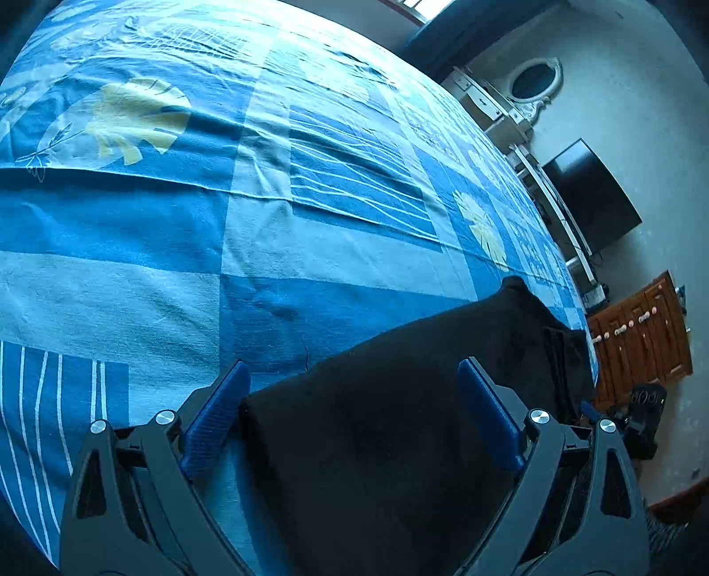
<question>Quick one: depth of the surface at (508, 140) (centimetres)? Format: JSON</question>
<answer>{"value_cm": 196}</answer>
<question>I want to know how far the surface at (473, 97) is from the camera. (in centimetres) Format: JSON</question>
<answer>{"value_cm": 202}</answer>
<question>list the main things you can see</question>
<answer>blue patterned bedding, folded black cloth, TV, oval mirror, wooden cabinet, gripper fingers</answer>
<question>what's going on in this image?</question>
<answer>A two-fingered gripper with blue pads is at a piece of black fabric lying on a bed with a blue patterned sheet, with a TV, a mirror and a wooden cabinet in the background.</answer>
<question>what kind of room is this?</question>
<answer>a bedroom</answer>
